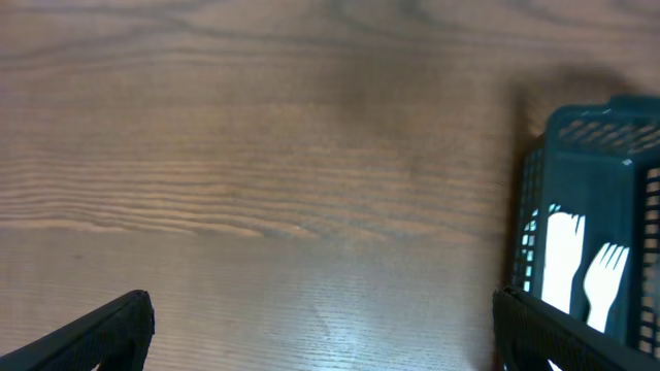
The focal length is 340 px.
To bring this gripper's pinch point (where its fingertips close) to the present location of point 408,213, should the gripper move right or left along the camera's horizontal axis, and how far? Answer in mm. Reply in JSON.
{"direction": "right", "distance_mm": 77}

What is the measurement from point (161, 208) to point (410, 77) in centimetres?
30.8

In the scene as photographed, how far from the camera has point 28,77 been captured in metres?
0.416

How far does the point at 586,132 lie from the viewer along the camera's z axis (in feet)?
0.884

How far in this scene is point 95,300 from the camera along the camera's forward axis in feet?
1.218

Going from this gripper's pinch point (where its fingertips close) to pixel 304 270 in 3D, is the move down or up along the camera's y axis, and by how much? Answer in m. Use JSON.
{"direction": "down", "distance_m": 0.053}

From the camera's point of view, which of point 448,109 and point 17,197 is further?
point 17,197

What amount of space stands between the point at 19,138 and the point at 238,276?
0.330 metres

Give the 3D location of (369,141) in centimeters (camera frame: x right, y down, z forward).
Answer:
(3.8, -4.6, 35.0)

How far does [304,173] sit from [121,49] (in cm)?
27.7

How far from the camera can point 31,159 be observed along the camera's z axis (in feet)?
1.319

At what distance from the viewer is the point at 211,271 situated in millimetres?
357

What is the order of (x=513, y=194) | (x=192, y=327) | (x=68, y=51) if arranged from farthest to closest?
(x=68, y=51), (x=192, y=327), (x=513, y=194)

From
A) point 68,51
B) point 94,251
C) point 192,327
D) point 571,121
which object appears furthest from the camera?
point 68,51

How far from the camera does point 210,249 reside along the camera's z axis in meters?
0.360

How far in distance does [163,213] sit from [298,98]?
0.647 ft

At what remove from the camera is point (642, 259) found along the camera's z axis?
0.971 feet

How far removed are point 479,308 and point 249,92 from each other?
1.072 ft

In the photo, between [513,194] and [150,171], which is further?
[150,171]

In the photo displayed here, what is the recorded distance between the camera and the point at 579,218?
1.014 feet

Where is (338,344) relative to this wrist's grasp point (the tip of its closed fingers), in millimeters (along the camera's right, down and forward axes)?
(7, 124, 237)

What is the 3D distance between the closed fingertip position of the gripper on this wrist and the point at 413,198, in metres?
0.257

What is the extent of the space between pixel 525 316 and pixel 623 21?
39.8 cm

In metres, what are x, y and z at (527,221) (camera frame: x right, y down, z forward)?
(0.177, 0.032, 0.303)

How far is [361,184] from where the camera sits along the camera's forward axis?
346 millimetres

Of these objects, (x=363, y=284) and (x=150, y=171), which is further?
(x=150, y=171)

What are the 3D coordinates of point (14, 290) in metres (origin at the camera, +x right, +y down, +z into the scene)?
(-0.369, 0.121, 0.385)
